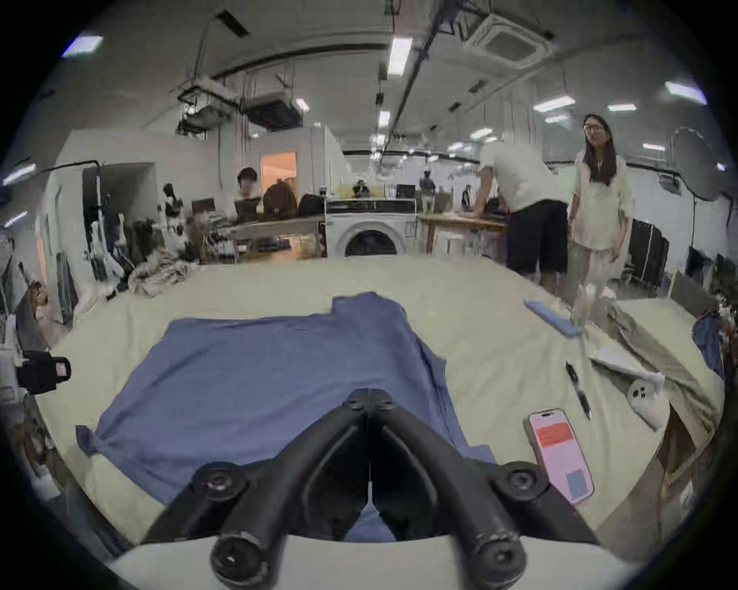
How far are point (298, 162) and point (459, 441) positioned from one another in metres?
6.681

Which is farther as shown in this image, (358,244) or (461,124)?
(461,124)

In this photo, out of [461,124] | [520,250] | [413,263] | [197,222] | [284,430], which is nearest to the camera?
[284,430]

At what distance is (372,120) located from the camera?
19.156ft

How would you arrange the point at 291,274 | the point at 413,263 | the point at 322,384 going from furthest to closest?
the point at 413,263, the point at 291,274, the point at 322,384

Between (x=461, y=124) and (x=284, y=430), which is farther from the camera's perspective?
(x=461, y=124)

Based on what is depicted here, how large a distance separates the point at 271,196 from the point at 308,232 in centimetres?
38.4

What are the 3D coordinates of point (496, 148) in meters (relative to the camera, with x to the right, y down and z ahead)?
(0.901, -1.042, 1.149)

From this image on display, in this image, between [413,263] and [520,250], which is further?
[520,250]

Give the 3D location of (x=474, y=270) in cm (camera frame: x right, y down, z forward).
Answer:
(44.0, -10.2, 84.5)

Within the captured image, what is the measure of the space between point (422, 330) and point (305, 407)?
0.287 m

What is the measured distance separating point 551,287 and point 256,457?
167.6 cm

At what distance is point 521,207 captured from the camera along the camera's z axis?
1094 millimetres

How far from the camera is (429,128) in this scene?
633.3 centimetres

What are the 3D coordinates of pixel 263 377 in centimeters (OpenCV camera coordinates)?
(-17.6, 13.8, 32.2)

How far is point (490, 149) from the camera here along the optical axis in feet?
3.872

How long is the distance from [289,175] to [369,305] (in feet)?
20.908

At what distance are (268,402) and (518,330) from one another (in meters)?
0.541

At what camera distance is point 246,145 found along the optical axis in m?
4.657

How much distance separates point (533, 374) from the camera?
1.030 ft

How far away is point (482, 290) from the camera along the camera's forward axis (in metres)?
0.649

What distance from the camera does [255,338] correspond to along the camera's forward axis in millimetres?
415

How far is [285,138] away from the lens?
4.872 metres
